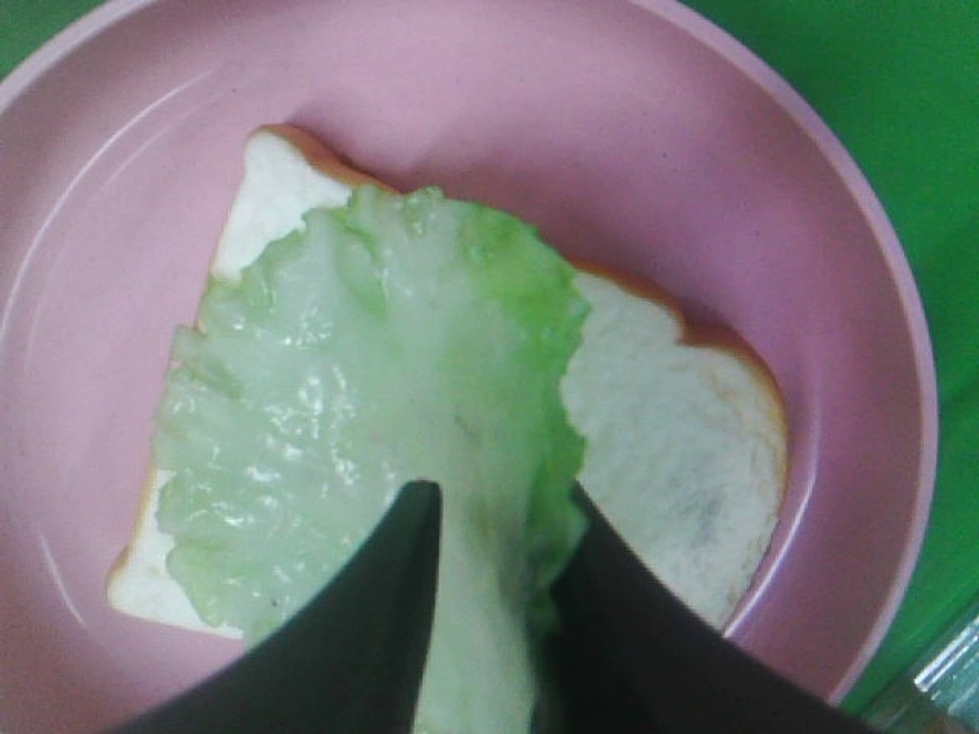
Centering the tool tip on the bread near x=673, y=444 calls for a sideways translation of 0.037m right.
To line up with the lettuce near x=369, y=384, the gripper must shift left.
For the arm to point straight at the lettuce near x=369, y=384, its up/down shift in the gripper's own frame is 0.022m up.
